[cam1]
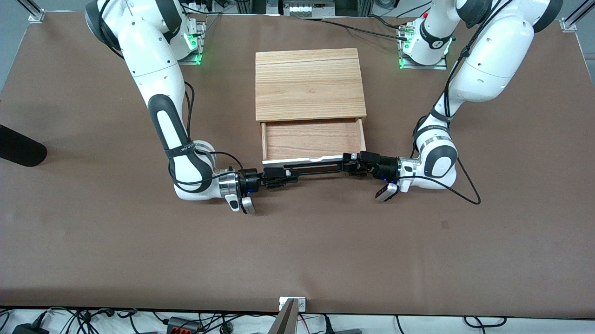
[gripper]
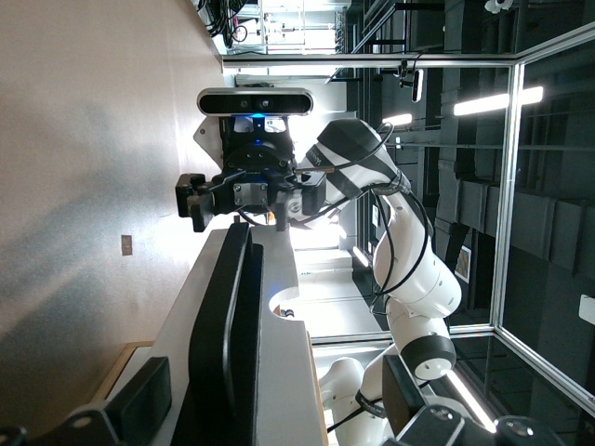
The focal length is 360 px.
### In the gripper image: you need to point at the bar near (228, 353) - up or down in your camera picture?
up

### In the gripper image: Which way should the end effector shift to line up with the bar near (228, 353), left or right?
left

